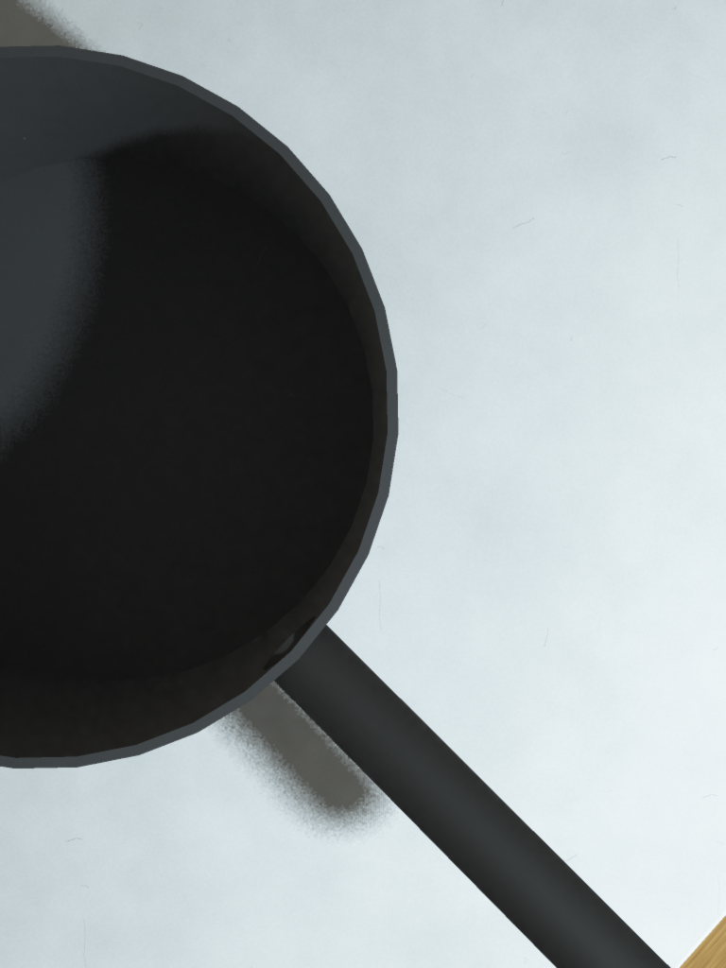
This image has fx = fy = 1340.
deeper object, the point at (177, 735) vs the point at (639, 924):
The point at (639, 924)
the point at (87, 357) distance from viewpoint:
0.482 m
the point at (288, 239) depth value:
0.481 m
distance from camera to the point at (25, 370):
0.482 m
line length the point at (282, 192) to the point at (25, 370):
0.123 m
the point at (87, 357) to the point at (639, 924) dist:
0.287 m
